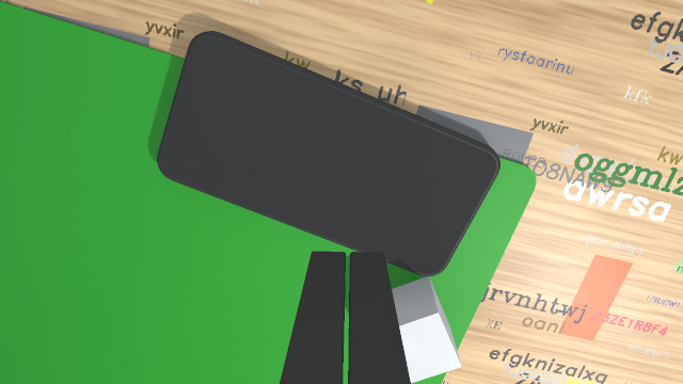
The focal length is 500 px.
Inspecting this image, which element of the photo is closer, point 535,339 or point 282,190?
point 282,190

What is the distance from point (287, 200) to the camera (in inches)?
8.87

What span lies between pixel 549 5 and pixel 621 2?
1.14 inches

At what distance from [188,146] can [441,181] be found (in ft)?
0.369

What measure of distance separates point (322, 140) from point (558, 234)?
123 millimetres

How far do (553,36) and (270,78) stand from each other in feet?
0.391

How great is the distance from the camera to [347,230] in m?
0.230

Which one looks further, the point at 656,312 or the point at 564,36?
the point at 656,312

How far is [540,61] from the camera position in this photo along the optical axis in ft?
0.691

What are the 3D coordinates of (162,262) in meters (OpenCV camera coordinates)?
(-0.089, 0.035, 0.248)

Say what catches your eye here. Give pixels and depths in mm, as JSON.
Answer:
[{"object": "cube", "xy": [425, 331], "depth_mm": 220}, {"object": "phone", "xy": [322, 156], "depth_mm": 217}]

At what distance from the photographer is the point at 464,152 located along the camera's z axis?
21.5cm

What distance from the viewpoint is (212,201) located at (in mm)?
235

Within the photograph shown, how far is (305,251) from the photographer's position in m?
0.243

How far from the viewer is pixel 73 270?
251 mm

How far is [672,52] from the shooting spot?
20.8cm

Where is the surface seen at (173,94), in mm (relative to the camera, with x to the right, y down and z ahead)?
(-74, -43, 218)

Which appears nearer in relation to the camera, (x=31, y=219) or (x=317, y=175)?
(x=317, y=175)
